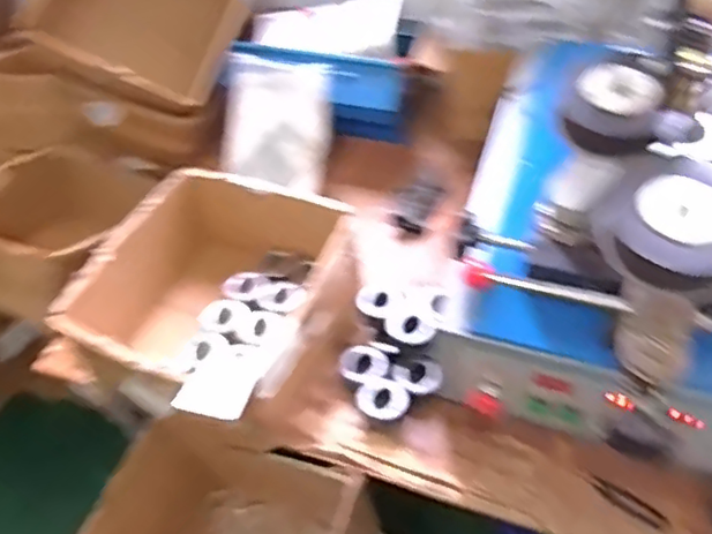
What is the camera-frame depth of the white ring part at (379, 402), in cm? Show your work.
Edge pixels: (354, 399), (411, 399)
Real size across the view ~ 7.9 cm
Size in pixels = 411 - 354 = 57 px
Focal length ~ 690 px
Depth = focal length * real size / size in pixels = 690 * 7.9 / 57 = 95.6 cm
